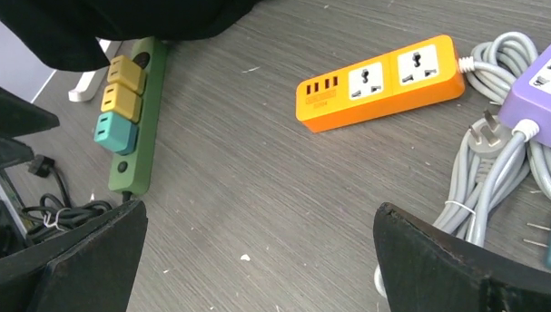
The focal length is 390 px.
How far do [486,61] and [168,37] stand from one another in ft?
1.337

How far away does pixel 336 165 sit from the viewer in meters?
0.404

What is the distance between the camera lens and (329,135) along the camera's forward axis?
0.421m

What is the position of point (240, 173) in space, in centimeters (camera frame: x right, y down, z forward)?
(-4.1, 2.1, 45.4)

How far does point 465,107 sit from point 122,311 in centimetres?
34.4

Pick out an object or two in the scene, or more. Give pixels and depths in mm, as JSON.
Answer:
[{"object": "strip", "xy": [131, 170], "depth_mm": 497}]

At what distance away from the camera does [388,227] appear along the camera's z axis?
0.428 feet

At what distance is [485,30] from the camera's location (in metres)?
0.388

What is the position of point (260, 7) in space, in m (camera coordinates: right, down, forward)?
(-0.022, -0.207, 0.548)

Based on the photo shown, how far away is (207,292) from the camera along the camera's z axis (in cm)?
41.4

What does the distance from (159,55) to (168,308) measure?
0.359 metres

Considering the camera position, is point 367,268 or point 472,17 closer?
point 367,268

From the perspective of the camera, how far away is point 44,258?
8.8 centimetres

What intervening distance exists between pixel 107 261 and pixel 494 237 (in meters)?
0.306

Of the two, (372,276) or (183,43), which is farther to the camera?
(183,43)

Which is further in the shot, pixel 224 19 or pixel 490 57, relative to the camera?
pixel 224 19

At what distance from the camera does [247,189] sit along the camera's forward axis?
44.2 cm

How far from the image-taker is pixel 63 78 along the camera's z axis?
0.721 meters
